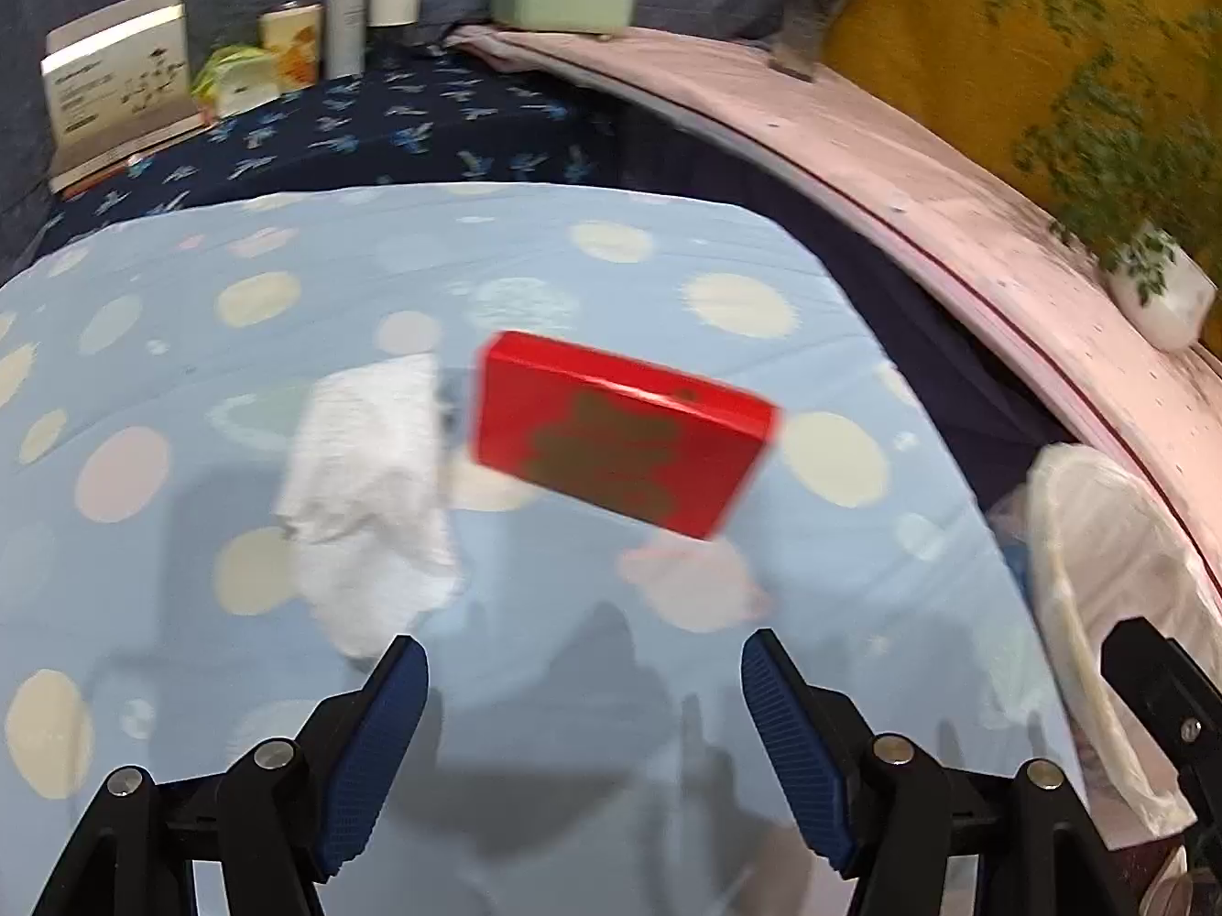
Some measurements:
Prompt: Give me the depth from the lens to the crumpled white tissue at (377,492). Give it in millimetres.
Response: 166

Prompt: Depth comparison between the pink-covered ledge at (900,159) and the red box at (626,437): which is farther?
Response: pink-covered ledge

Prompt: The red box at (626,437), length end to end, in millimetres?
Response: 88

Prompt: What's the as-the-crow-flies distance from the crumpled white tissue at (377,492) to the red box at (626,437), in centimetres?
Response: 7.8

